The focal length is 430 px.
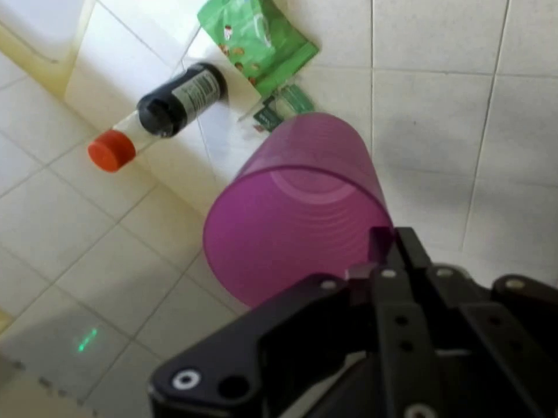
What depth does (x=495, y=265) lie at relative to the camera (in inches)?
19.03

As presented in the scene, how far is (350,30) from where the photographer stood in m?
0.386

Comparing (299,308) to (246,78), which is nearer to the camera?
(299,308)

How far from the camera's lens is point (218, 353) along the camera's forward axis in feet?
0.308

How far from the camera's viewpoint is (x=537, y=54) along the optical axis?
13.10 inches

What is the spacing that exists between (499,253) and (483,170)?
0.114 meters

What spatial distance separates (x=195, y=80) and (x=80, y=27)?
0.182 m

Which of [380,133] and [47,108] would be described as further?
[47,108]

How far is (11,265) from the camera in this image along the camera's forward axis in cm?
48.7

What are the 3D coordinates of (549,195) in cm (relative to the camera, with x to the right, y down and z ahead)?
(26.6, -1.3, 40.1)

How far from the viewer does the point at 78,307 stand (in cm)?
50.3

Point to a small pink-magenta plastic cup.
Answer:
(297, 209)

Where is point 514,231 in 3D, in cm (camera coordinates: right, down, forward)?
(25.5, 2.5, 44.3)

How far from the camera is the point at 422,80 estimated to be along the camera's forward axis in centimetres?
38.6

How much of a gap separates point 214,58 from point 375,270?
1.296ft

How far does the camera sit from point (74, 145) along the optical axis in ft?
1.913

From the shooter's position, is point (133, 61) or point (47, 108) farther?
point (47, 108)

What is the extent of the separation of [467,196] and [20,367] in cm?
40.6
